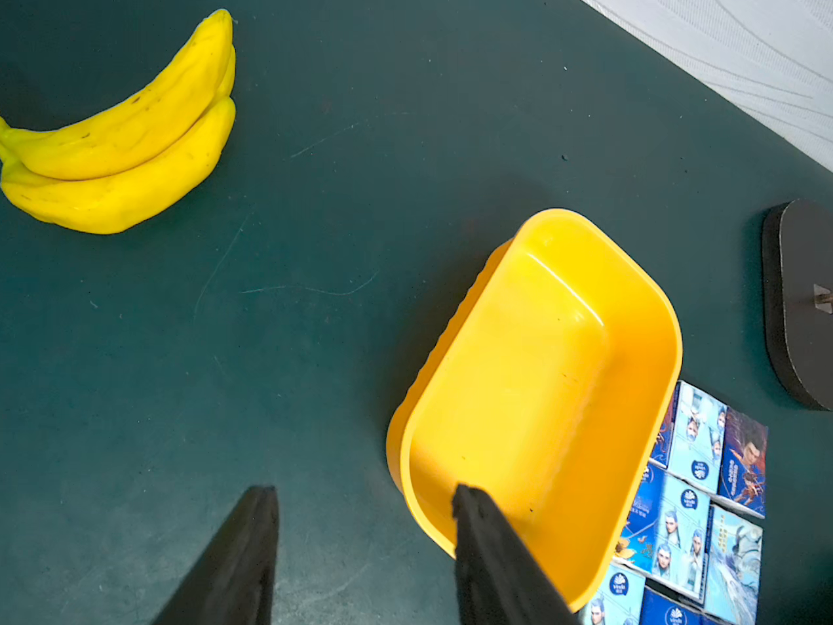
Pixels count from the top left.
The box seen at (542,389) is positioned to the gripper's right.
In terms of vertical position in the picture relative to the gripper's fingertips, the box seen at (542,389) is further up.
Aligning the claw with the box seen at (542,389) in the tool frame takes 144 mm right and 160 mm down.
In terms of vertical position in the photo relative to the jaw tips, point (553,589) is further down.
